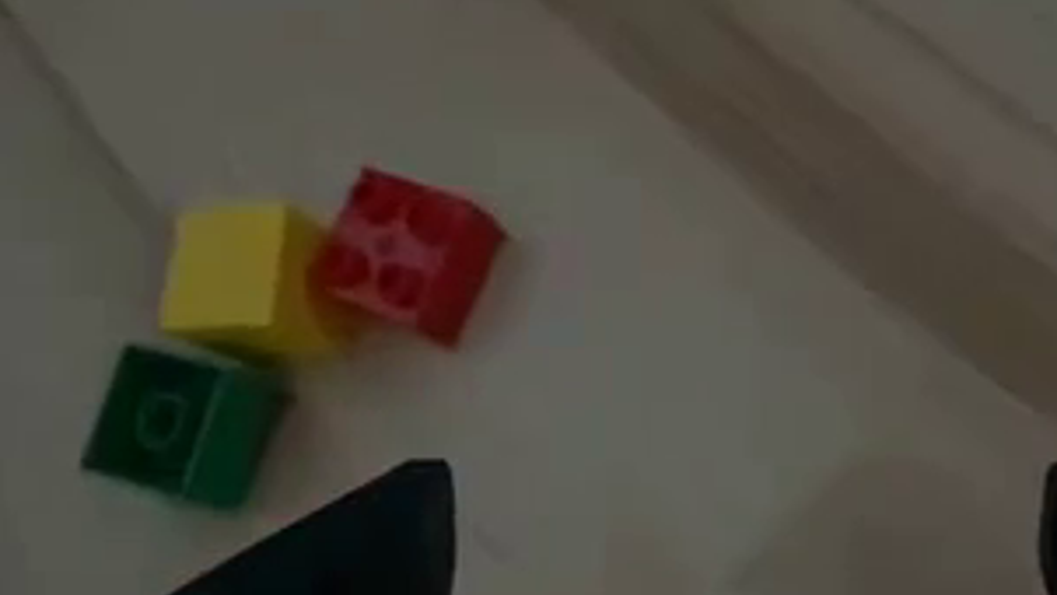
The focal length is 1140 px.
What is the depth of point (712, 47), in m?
0.271
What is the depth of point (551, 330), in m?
0.261
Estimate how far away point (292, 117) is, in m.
0.303
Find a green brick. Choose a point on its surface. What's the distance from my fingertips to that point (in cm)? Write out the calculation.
Where the fingertips would meet: at (763, 502), depth: about 10.9 cm
Green brick: at (194, 411), depth: about 26.0 cm
Forward = object depth - fingertip depth = 26.0 - 10.9 = 15.1 cm
Right of the fingertips: about -11.6 cm
Down from the fingertips: about 0.5 cm
Straight-line distance = sqrt(forward^2 + right^2 + down^2) = sqrt(15.1^2 + (-11.6)^2 + 0.5^2) = 19.0 cm
